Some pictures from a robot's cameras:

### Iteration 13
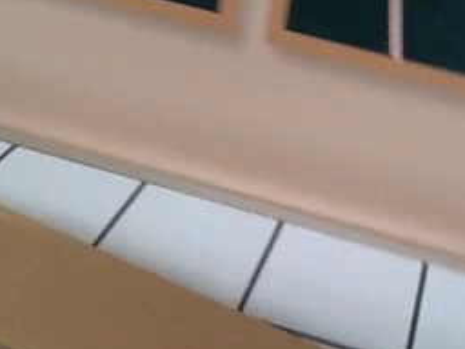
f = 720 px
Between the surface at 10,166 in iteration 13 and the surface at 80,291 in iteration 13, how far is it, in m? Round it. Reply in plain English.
Between the surface at 80,291 in iteration 13 and the surface at 10,166 in iteration 13, the distance is 0.34 metres.

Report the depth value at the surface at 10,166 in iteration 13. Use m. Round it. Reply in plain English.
From the lens, the surface at 10,166 in iteration 13 is about 0.51 metres away.


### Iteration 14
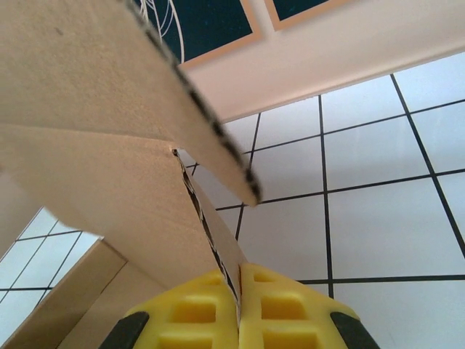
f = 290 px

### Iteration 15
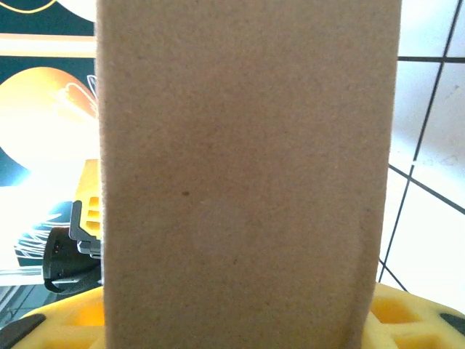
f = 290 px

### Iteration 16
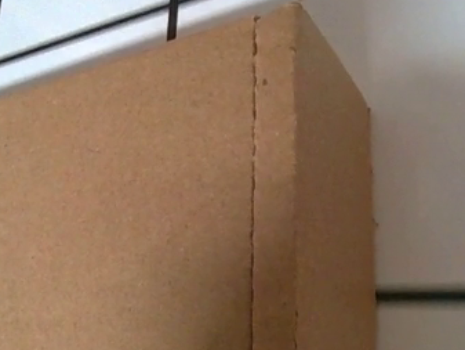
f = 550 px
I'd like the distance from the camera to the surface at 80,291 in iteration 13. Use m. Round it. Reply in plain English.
The z-distance from the camera to the surface at 80,291 in iteration 13 is 0.18 metres.

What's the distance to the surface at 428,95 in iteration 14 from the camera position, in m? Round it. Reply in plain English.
The distance between the camera and the surface at 428,95 in iteration 14 comes out to 0.34 metres.

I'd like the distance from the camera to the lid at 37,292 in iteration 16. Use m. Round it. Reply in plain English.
The lid at 37,292 in iteration 16 has a depth from the camera of 0.12 metres.

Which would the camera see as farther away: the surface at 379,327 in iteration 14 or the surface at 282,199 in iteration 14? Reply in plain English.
As for the surface at 379,327 in iteration 14 and the surface at 282,199 in iteration 14, the farther away is the surface at 282,199 in iteration 14.

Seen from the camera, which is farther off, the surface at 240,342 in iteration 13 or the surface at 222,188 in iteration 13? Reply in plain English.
Between the surface at 240,342 in iteration 13 and the surface at 222,188 in iteration 13, the greater distance from the camera belongs to the surface at 222,188 in iteration 13.

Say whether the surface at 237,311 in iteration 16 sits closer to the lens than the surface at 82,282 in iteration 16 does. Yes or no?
Yes.

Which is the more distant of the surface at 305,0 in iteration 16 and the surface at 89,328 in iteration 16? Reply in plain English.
Given the surface at 305,0 in iteration 16 and the surface at 89,328 in iteration 16, the farther one from the lens is the surface at 305,0 in iteration 16.

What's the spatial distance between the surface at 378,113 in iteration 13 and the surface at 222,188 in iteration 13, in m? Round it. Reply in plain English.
In the real scene, the surface at 378,113 in iteration 13 and the surface at 222,188 in iteration 13 are separated by 0.12 metres, point to point.

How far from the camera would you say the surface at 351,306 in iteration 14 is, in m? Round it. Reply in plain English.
The z-distance from the camera to the surface at 351,306 in iteration 14 is 0.22 metres.

